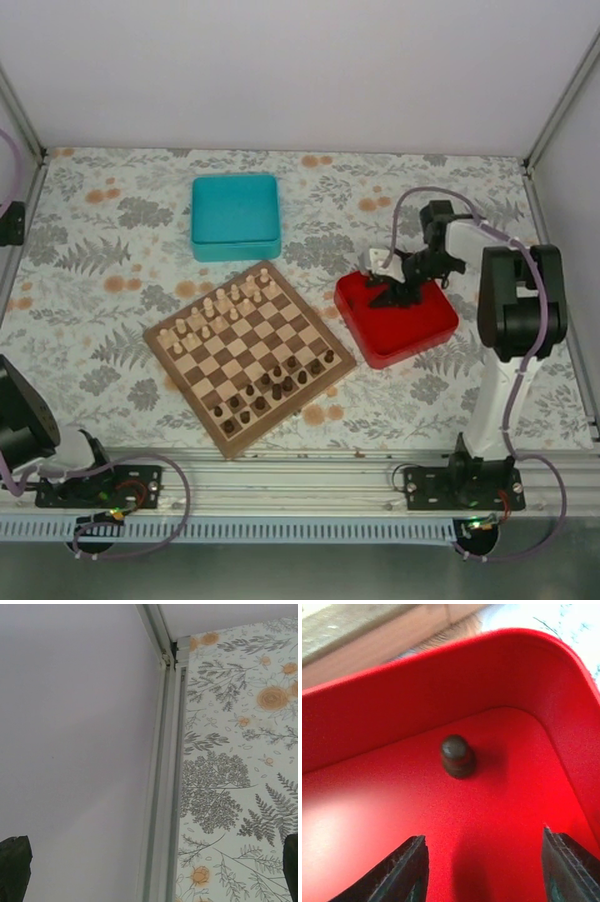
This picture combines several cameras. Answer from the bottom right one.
**Question:** Say whether the arm needs to shift left or right to align with the red tray located at 313,740.
**Answer:** Left.

**Question:** Still short of the red tray located at 313,740 after the jaws advance 3 centimetres straight ahead?
**Answer:** Nope.

**Question:** In the hand cam, gripper up or down to aim squarely at the red tray located at 313,740?
**Answer:** Up.

